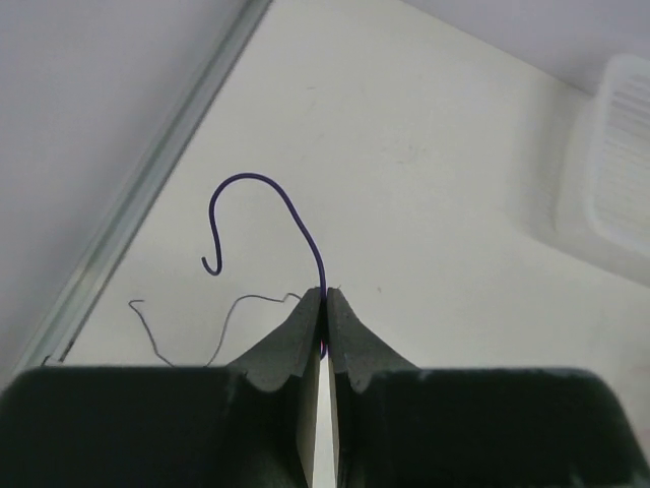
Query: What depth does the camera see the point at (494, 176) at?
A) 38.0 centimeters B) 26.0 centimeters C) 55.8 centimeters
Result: C
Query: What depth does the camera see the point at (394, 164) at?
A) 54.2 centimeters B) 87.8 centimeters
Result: A
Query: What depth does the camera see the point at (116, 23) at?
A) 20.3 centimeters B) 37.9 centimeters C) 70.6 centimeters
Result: B
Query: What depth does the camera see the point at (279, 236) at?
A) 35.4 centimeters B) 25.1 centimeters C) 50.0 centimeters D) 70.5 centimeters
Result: C
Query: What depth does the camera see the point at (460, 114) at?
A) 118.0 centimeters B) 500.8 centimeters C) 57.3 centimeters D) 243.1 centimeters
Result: C
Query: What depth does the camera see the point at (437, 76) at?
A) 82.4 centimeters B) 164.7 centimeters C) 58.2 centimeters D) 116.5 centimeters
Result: C
